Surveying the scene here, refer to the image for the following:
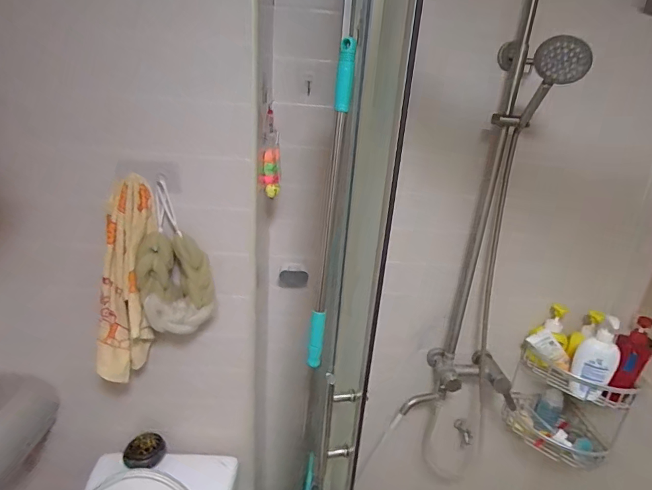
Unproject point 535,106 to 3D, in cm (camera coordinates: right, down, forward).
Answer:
(43.9, -29.0, 80.9)

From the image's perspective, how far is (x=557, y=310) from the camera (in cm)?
111.8

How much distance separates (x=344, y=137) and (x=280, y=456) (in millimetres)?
1205

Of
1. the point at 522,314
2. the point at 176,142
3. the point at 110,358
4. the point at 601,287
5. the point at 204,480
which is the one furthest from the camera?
the point at 522,314

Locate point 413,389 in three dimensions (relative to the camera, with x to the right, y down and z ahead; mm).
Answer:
(294, 483, 1296)

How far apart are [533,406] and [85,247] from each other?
1.43 m

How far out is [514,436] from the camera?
4.156 feet

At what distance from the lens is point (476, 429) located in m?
1.31

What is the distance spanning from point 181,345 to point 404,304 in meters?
0.74

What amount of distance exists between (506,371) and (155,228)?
48.11 inches

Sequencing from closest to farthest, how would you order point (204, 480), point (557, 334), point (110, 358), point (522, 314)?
point (110, 358) → point (204, 480) → point (557, 334) → point (522, 314)

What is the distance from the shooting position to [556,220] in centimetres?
130.7

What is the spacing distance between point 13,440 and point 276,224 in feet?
2.62

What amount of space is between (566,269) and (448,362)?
1.783 ft

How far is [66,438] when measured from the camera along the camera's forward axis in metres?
1.02

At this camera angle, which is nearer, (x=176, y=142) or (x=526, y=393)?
(x=176, y=142)

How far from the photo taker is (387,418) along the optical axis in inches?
50.30

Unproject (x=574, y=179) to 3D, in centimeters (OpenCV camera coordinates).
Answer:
(81.1, -21.5, 126.2)

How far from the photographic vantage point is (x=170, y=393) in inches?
37.58

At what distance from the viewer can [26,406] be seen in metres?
0.95

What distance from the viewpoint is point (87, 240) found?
1064mm

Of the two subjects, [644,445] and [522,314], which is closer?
[644,445]

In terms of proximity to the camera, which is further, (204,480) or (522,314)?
(522,314)
